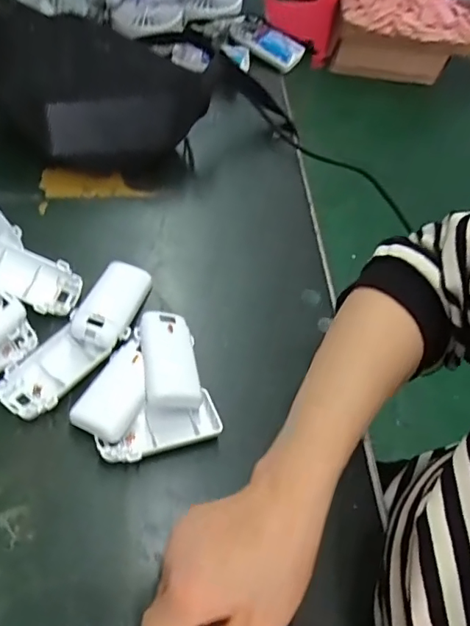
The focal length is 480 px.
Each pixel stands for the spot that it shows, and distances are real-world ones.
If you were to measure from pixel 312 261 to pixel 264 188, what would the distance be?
104mm

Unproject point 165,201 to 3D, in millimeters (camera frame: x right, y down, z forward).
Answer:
(-75, -110, 512)

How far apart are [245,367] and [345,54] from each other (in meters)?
2.392

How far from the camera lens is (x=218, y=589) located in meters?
0.216

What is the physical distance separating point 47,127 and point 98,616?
45.4 centimetres

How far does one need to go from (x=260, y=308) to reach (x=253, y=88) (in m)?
0.268

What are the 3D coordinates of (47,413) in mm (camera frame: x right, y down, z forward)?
(-147, 78, 354)

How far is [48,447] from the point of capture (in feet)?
1.114

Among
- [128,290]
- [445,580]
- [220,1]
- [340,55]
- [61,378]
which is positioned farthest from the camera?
[340,55]

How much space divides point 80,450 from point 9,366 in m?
0.091

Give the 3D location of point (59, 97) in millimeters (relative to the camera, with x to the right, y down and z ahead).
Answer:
(-177, -209, 497)

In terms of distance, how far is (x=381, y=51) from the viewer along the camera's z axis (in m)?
2.428

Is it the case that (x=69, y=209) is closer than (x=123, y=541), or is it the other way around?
(x=123, y=541)

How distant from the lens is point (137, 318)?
41.6 centimetres

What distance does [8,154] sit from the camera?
534 mm

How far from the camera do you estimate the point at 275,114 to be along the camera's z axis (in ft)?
1.996

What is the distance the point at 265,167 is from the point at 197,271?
6.48 inches

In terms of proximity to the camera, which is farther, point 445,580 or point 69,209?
point 69,209

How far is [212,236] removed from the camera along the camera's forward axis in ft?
1.637

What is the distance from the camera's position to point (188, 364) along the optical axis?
0.386m

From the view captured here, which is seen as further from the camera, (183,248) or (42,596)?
(183,248)

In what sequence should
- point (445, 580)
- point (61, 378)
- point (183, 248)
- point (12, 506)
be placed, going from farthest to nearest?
point (183, 248), point (61, 378), point (12, 506), point (445, 580)

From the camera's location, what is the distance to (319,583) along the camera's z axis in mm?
323
